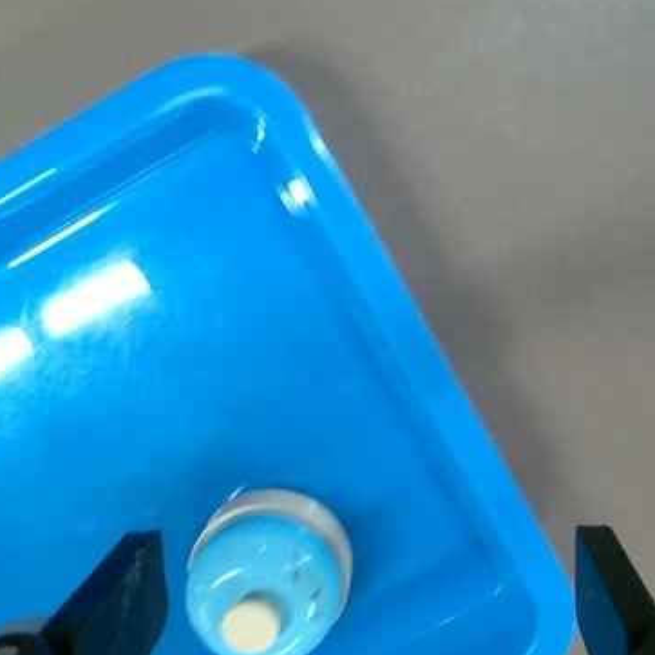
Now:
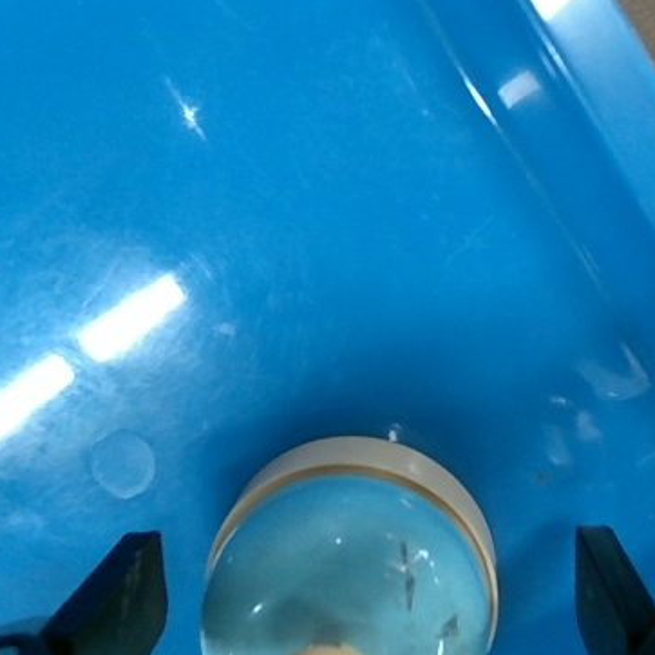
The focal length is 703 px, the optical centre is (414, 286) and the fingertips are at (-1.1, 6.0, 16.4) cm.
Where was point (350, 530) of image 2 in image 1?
[269, 544]
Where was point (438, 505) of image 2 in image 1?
[319, 531]
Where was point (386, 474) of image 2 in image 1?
[293, 514]
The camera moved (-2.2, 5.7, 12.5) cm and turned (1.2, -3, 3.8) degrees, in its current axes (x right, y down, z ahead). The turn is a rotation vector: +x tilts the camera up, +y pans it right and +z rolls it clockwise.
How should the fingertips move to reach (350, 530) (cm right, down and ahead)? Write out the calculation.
In image 1: (269, 544)
Lens distortion: small
Without the rotation = (269, 544) rotated by (-1.2, 3, -3.8) degrees = (324, 566)
Shift in y = 566 - 530 = 36 px
Pixels from centre = 566 - 286 = 280 px
Depth = (focal length * move down - pixels from centre * move ahead) / shift = (703 * 5.7 - 280 * 12.5) / 36 = (4007.1 - 3500) / 36 = 507.1 / 36 = 14.1 cm
Right of the camera = (x - centre x) * depth / focal length = (350 - 414) * 14.1 / 703 = -1.3 cm
Down from the camera = (y - centre y) * depth / focal length = (530 - 286) * 14.1 / 703 = 4.9 cm
Offset = (right, down, depth) - fingertips = (-1.3, 4.9, 14.1) - (-1.1, 6.0, 16.4) = (-0.2, -1.1, -2.3) cm
Would the fingertips close on that exact spot? maybe
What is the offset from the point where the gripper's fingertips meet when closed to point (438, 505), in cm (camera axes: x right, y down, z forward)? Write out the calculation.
In image 1: (319, 531)
Lens distortion: too large to triangulate
Estimated depth: about 14.5 cm
Right of the camera = (x - centre x) * depth / focal length = (438 - 414) * 14.5 / 703 = 0.5 cm
Down from the camera = (y - centre y) * depth / focal length = (505 - 286) * 14.5 / 703 = 4.5 cm
Offset = (right, down, depth) - fingertips = (0.5, 4.5, 14.5) - (-1.1, 6.0, 16.4) = (1.6, -1.5, -1.9) cm
Would the fingertips close on that exact spot? maybe
